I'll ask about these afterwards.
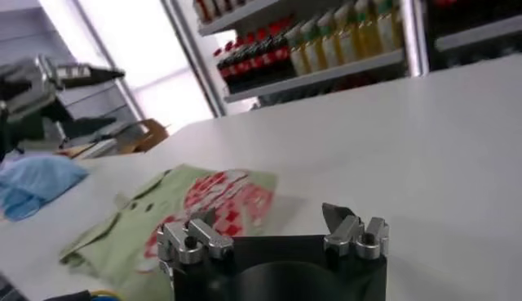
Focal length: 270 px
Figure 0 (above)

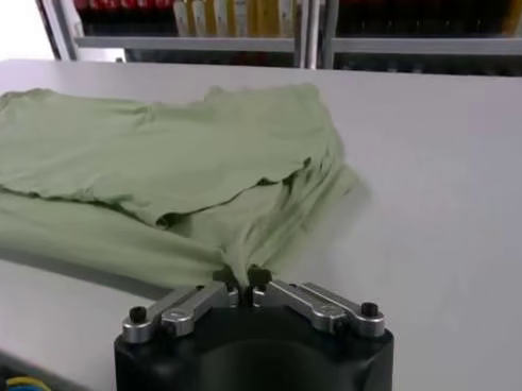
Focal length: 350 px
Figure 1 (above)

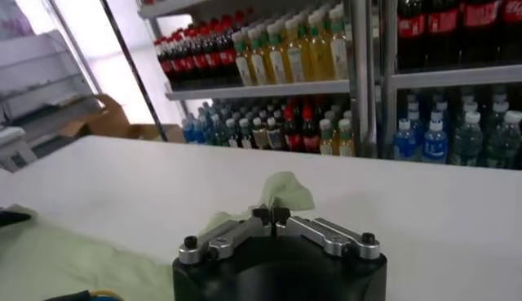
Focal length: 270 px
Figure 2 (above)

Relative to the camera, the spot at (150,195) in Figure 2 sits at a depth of 16.5 inches.
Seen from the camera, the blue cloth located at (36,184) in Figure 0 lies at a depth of 30.1 inches.
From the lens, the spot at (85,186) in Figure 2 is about 19.9 inches away.
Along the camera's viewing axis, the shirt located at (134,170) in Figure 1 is 14.2 inches out.
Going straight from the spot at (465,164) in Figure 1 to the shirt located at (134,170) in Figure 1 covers 13.8 inches.
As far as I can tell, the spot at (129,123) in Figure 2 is 108.1 inches from the camera.
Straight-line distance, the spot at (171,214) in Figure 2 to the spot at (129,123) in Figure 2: 106.7 inches.
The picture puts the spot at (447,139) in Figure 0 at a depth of 13.3 inches.
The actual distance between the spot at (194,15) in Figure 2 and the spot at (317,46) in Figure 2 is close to 33.2 inches.
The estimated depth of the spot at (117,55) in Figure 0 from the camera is 109.0 inches.
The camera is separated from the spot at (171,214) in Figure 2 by 14.4 inches.
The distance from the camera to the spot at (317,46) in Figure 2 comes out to 32.9 inches.
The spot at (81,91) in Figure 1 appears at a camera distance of 24.6 inches.
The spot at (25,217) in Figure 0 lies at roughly 29.1 inches from the camera.
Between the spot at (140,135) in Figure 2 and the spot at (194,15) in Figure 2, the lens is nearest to the spot at (194,15) in Figure 2.
